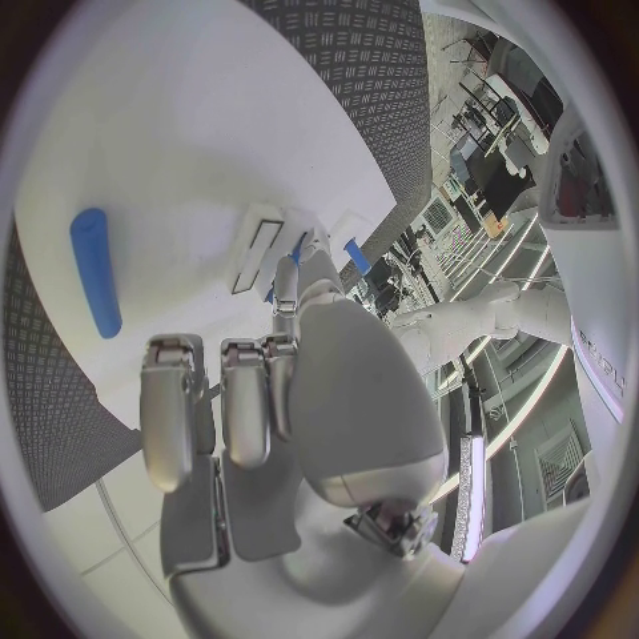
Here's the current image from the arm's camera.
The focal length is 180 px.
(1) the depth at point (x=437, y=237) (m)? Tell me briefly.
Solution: The distance between the lens and point (x=437, y=237) is 2.007 m.
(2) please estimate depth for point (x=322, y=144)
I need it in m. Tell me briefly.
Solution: Along the camera's viewing axis, point (x=322, y=144) is 0.090 m out.
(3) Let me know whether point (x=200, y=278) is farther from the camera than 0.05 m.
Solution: yes
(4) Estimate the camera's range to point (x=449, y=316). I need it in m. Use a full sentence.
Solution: From where the picture was taken, point (x=449, y=316) is about 0.326 m away.
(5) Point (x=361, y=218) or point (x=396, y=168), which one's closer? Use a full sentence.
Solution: From the camera's viewpoint, the closer of point (x=396, y=168) and point (x=361, y=218) is point (x=396, y=168).
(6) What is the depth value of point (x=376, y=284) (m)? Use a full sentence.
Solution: From where the picture was taken, point (x=376, y=284) is about 1.641 m away.
